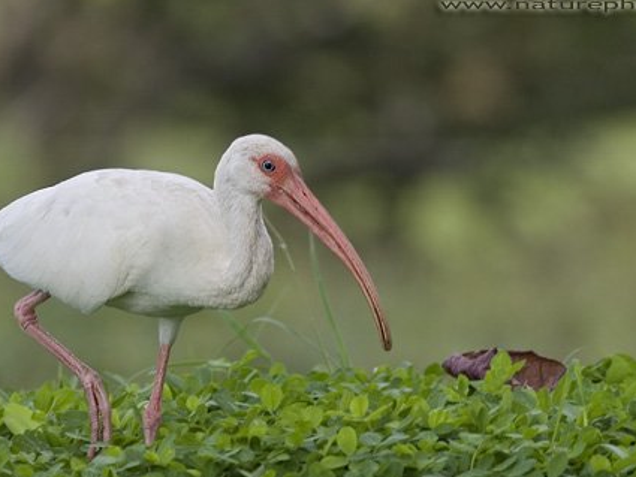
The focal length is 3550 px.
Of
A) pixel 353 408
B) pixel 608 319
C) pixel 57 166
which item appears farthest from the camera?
pixel 57 166

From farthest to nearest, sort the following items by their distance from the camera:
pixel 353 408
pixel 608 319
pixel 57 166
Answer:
pixel 57 166 > pixel 608 319 > pixel 353 408

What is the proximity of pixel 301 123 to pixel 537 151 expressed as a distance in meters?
2.06

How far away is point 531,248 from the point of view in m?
26.5

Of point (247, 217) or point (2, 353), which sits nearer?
point (247, 217)

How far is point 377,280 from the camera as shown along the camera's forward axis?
25.1m

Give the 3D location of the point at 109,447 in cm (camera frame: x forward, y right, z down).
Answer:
(963, -57, 57)

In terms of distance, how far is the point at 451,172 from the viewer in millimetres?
28811

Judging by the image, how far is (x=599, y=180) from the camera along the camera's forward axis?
91.1 ft

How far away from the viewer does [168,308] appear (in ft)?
34.8

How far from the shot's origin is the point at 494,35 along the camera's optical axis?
1160 inches

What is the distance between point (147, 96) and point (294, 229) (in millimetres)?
3994

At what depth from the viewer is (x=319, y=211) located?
10751 mm

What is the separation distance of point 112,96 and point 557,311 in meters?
7.10

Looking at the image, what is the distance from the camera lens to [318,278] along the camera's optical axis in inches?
493

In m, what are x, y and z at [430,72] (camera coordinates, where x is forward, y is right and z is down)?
(29.33, 0.93, -1.37)

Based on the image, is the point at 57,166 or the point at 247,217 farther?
the point at 57,166

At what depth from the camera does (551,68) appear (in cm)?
2970

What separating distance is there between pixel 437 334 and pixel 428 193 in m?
6.13

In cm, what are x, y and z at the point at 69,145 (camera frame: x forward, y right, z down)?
(2827, -198, -74)

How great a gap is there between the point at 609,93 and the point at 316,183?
2.99 meters

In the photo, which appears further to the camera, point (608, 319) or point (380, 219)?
point (380, 219)

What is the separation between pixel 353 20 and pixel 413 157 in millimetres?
1227
